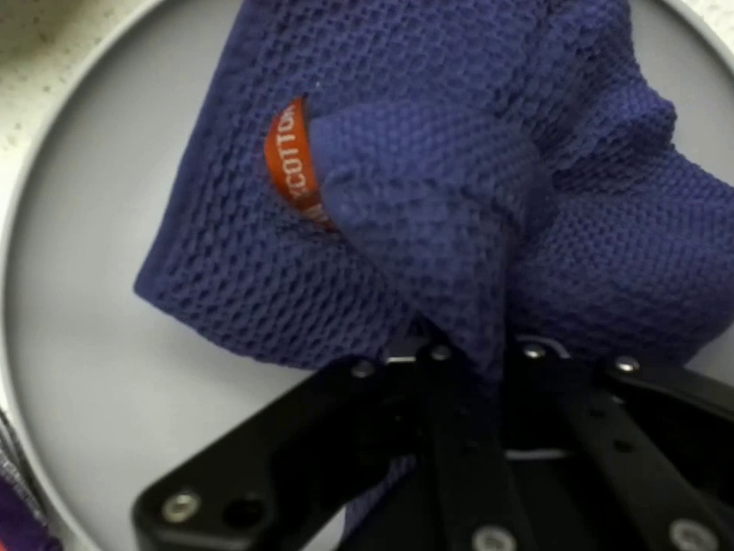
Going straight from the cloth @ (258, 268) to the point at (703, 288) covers 5 inches.
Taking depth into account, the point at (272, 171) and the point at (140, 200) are 2 inches apart.
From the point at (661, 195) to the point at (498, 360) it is 3 inches.
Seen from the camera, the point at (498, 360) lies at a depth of 5 inches.
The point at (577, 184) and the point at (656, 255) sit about 1 inch from each other.
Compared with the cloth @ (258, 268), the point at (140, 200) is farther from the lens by 1 inch.
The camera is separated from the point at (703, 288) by 6 inches.
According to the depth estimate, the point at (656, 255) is 6 inches from the camera.
